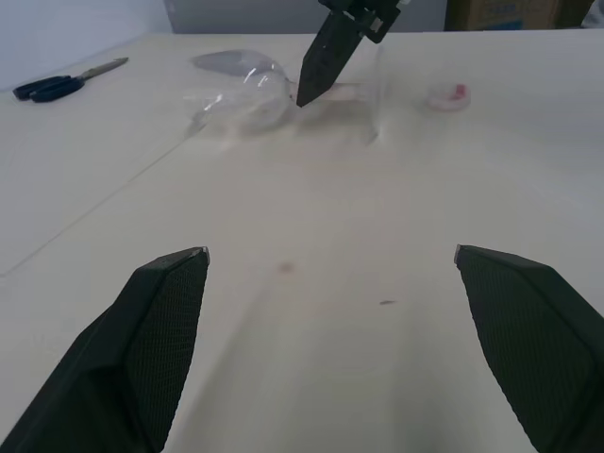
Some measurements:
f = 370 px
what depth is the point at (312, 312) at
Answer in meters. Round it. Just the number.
0.19
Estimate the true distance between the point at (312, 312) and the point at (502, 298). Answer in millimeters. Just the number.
115
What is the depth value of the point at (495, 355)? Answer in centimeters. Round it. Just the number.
8
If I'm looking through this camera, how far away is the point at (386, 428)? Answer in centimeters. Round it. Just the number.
13
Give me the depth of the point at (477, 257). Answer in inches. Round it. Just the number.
4
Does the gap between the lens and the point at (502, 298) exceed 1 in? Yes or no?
yes
